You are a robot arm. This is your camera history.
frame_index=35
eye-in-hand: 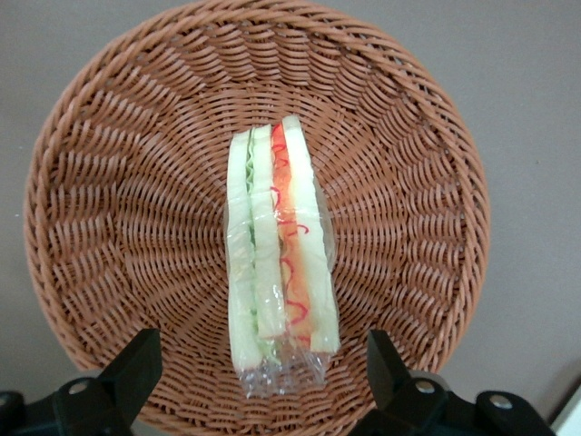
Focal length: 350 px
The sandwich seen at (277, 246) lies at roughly 16.6 cm from the camera.
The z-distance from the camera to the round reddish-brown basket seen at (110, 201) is 25.8 cm.
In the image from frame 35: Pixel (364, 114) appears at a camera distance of 24.1 cm.
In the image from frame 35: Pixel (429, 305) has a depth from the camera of 23.7 cm.
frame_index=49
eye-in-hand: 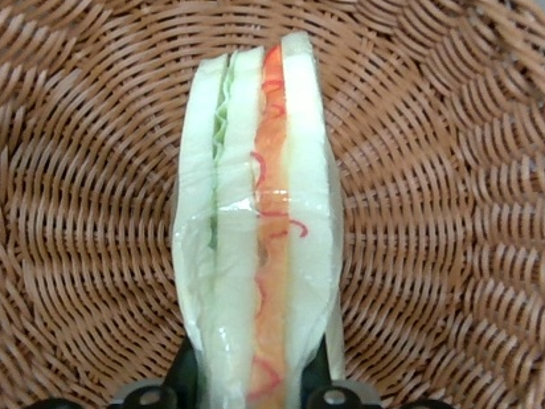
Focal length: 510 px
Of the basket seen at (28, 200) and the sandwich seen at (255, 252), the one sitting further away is the basket.
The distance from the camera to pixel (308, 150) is 15.2 cm.
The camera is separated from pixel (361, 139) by 22.6 cm.
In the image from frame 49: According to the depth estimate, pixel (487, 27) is 18.1 cm from the camera.
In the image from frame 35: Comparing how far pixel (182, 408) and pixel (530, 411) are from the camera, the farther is pixel (182, 408).
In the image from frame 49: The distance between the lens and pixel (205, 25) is 22.3 cm.
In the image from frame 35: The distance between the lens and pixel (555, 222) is 27.3 cm.
